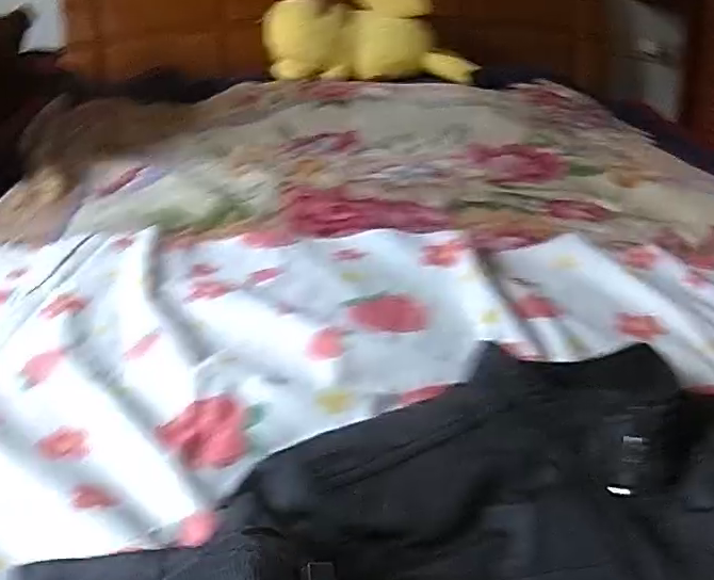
the spot at [509, 51]/the spot at [544, 447] farther from lens ... spot at [509, 51]
front-most of the spot at [561, 31], the spot at [389, 518] ... spot at [389, 518]
measured distance the spot at [561, 31] to the spot at [417, 526] (millimeters) ... 1578
the spot at [470, 1] vs the spot at [417, 526] closest ... spot at [417, 526]
the spot at [405, 551] distance from lens (millimeters) ... 194
spatial distance the spot at [389, 518] to the spot at [509, 51] (millimeters) ... 1521
line length the spot at [544, 447] to the spot at [470, 1] (millimeters) ... 1485
